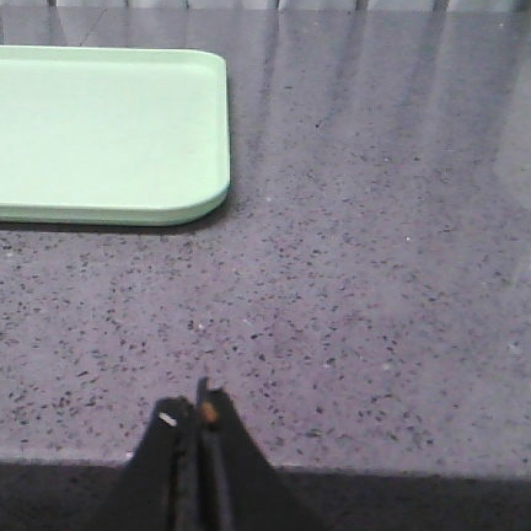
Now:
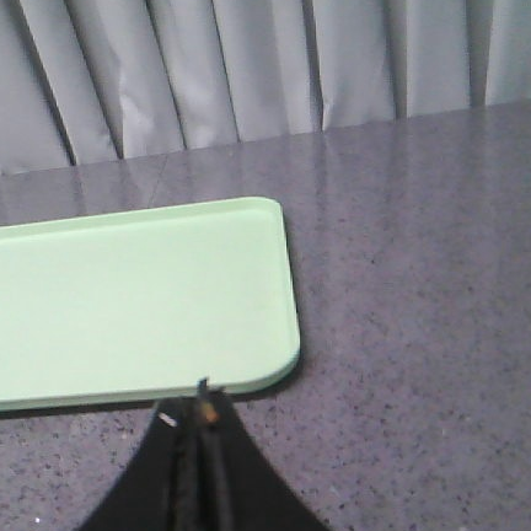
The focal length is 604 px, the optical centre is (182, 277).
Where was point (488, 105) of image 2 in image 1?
[451, 10]
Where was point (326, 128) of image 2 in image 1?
[282, 8]
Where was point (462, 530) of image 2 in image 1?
[386, 367]
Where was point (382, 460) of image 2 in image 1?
[305, 298]
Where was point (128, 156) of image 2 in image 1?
[60, 4]
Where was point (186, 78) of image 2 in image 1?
out of view
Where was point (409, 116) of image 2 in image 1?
[370, 9]
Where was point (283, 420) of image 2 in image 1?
[199, 255]
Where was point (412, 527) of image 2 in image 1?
[330, 361]
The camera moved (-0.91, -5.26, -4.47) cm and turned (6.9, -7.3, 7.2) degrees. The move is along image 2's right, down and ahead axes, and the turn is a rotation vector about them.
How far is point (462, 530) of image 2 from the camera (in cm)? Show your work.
Same point in image 1: (386, 367)
Lens distortion: small
Without the rotation = (386, 367) rotated by (-6.9, 7.3, -7.2) degrees = (498, 416)
Disparity in y = 416 − 530 = -114 px
Pixels from centre = 416 − 277 = 139 px
Depth = (focal length × move down − pixels from centre × move ahead) ÷ disparity = (604 × (-5.26) − 139 × (-4.47)) ÷ (-114) = (-3177.04 − (-621.33)) ÷ (-114) = -2555.71 ÷ (-114) = 22.4 cm
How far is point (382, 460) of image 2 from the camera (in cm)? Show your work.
Same point in image 1: (305, 298)
Lens distortion: small
Without the rotation = (305, 298) rotated by (-6.9, 7.3, -7.2) degrees = (396, 352)
Disparity in y = 352 − 460 = -108 px
Pixels from centre = 352 − 277 = 75 px
Depth = (focal length × move down − pixels from centre × move ahead) ÷ disparity = (604 × (-5.26) − 75 × (-4.47)) ÷ (-108) = (-3177.04 − (-335.25)) ÷ (-108) = -2841.79 ÷ (-108) = 26.3 cm
